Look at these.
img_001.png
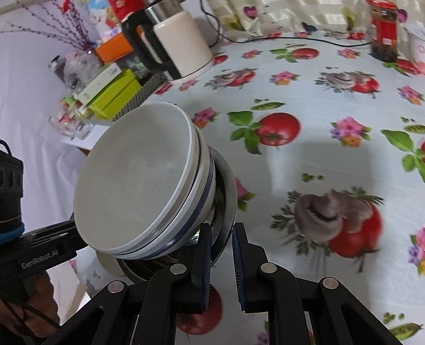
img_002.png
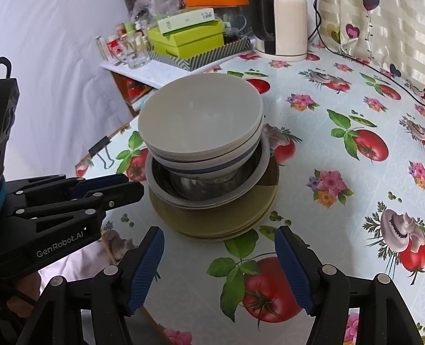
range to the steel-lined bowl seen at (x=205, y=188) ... 18 centimetres
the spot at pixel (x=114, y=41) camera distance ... 72 centimetres
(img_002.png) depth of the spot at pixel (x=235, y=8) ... 48 centimetres
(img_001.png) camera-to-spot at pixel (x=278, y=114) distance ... 29 centimetres
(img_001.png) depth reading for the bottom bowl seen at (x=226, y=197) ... 14 centimetres
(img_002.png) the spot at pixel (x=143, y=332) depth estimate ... 15 centimetres
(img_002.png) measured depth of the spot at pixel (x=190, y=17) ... 40 centimetres
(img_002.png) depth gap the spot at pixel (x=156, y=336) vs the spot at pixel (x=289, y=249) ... 6 centimetres
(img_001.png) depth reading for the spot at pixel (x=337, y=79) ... 28 centimetres
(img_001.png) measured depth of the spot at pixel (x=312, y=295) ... 6 centimetres
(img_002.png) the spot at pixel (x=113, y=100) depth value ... 100 centimetres
